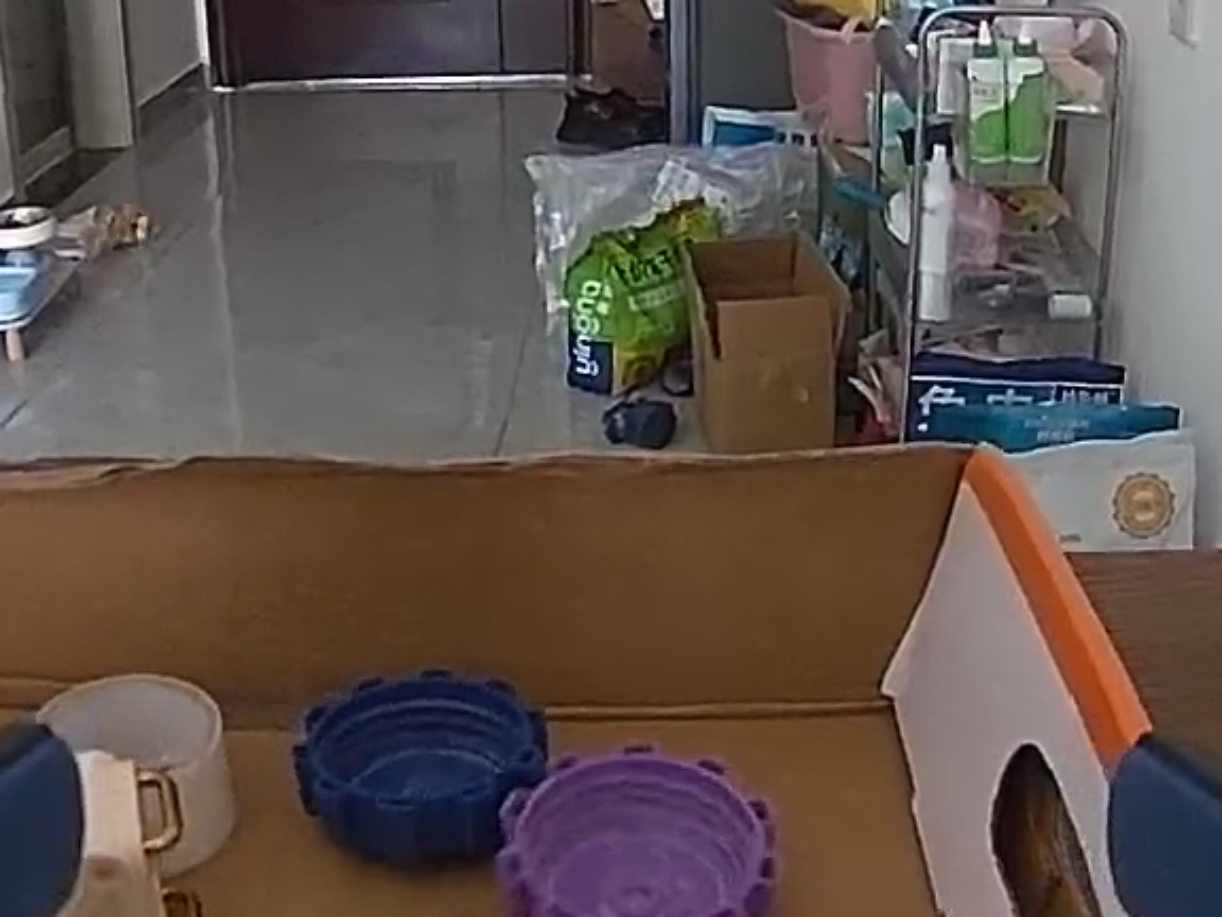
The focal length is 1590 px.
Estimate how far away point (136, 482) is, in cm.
35.1
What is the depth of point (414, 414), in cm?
247.1
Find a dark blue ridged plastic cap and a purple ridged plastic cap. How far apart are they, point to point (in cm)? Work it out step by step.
Dark blue ridged plastic cap: pixel (419, 765), depth ≈ 32.4 cm
Purple ridged plastic cap: pixel (635, 862), depth ≈ 29.1 cm
Offset across the image ≈ 4.6 cm
Depth offset = 32.4 - 29.1 = 3.3 cm
Distance = √(offset across the image² + depth offset²) = √(4.6² + 3.3²) = 5.7 cm
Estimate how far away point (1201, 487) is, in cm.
154.8
